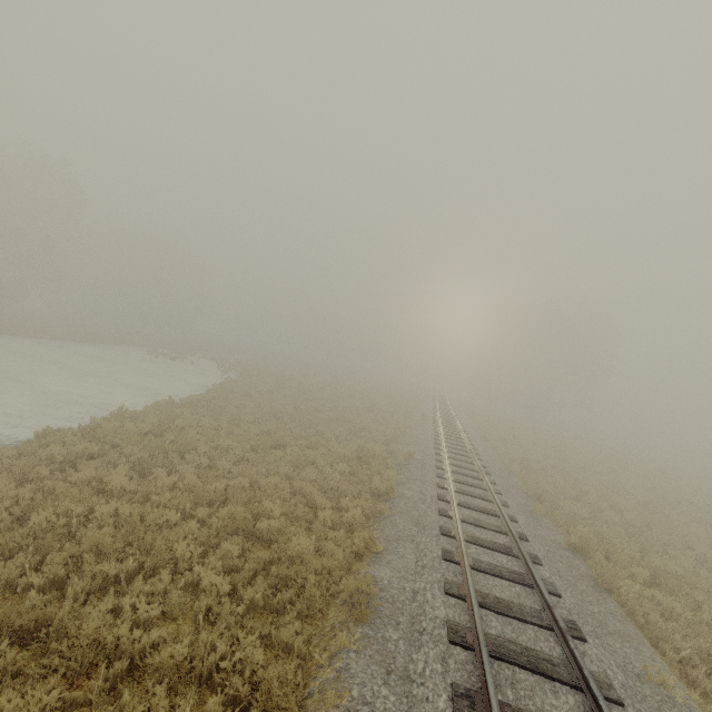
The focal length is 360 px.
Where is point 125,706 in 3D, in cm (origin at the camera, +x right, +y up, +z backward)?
(-269, -409, -415)

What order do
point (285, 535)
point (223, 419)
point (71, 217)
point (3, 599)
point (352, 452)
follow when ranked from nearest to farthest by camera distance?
1. point (3, 599)
2. point (285, 535)
3. point (352, 452)
4. point (223, 419)
5. point (71, 217)

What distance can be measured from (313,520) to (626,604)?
7.87 meters

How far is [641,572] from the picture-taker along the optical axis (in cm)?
1086

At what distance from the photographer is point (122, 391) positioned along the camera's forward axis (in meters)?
20.8

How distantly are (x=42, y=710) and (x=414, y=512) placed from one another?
28.0 ft

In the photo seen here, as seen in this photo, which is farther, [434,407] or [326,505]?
[434,407]

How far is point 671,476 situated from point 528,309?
3380cm

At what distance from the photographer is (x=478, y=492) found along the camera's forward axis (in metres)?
13.3

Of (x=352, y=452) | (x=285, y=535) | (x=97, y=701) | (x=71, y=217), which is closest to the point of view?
(x=97, y=701)

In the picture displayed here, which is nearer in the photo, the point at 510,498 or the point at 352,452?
the point at 510,498

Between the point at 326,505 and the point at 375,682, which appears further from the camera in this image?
the point at 326,505

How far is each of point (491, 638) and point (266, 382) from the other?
1070 inches

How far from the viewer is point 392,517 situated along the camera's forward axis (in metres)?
10.0

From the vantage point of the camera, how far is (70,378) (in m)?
21.4

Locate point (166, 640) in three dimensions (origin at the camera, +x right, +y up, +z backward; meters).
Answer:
(-2.82, -4.23, -5.30)

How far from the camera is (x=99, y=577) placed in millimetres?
5703
